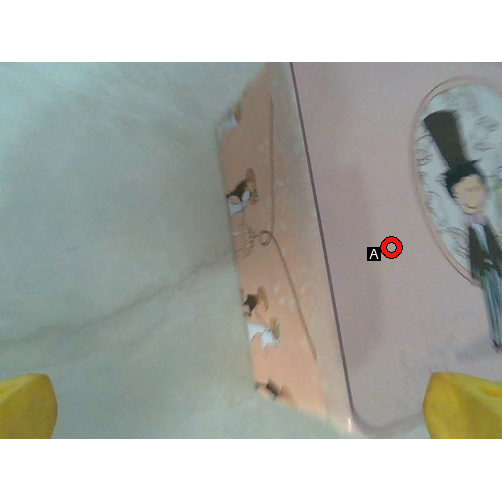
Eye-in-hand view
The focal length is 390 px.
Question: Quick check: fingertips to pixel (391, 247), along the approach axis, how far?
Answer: 8.0 centimetres more.

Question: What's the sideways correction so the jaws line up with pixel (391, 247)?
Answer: Just about 6.6 centimetres right.

